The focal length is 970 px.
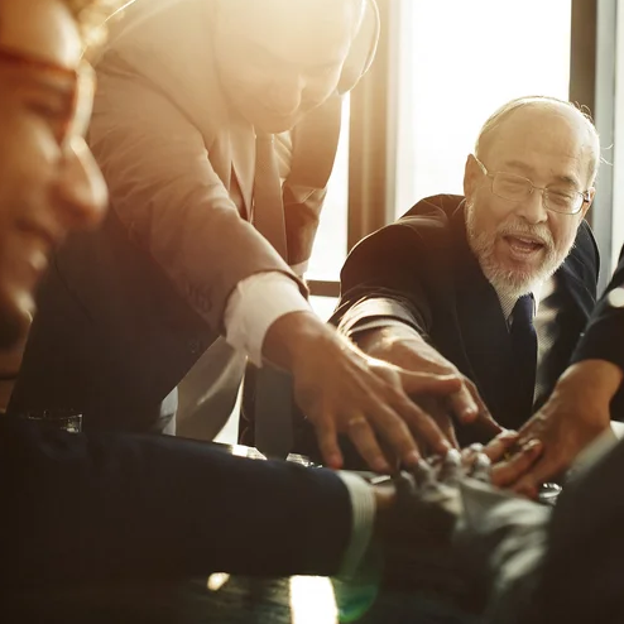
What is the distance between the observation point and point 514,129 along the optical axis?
49.5 inches

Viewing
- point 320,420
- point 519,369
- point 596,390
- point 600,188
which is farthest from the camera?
point 600,188

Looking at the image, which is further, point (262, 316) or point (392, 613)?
point (262, 316)

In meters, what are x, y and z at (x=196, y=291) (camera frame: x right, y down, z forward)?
(-0.10, -0.02, 0.83)

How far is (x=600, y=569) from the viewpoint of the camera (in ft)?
1.21

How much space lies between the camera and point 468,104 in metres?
1.98

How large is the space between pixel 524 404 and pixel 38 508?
2.43ft

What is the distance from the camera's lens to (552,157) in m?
1.24

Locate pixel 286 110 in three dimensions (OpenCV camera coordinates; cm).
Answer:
(-3, -22, 103)

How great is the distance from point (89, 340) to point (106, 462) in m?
0.44

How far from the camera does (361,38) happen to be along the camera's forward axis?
1213 millimetres

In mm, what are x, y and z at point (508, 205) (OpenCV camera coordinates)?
(254, -138, 1248)

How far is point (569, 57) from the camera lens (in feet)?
5.48

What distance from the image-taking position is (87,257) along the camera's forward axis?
3.40 ft

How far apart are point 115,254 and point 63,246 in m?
0.07

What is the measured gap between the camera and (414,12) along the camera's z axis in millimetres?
2157

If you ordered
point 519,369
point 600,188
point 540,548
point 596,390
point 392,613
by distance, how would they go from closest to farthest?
point 540,548 → point 392,613 → point 596,390 → point 519,369 → point 600,188

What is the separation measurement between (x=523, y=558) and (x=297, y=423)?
0.66 metres

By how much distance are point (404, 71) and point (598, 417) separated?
1494 mm

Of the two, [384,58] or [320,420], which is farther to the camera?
[384,58]

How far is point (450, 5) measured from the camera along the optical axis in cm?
210

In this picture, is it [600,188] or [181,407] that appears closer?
[181,407]

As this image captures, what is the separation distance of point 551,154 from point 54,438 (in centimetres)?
83
